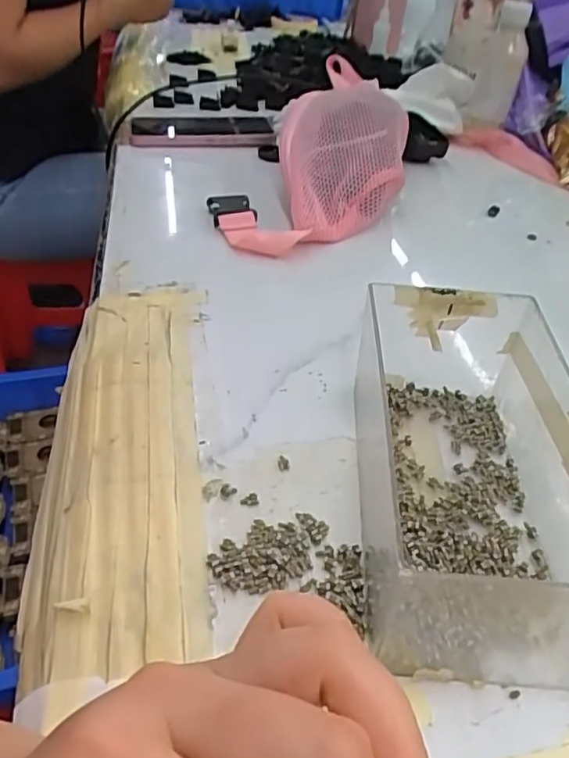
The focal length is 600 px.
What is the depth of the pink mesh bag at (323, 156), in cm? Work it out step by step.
Opposite edges: (376, 82), (253, 254)
Real size: about 19.9 cm
Size in pixels = sqrt((376 - 253)^2 + (254 - 82)^2) = 211 px
Depth = focal length * real size / size in pixels = 600 * 19.9 / 211 = 56.6 cm
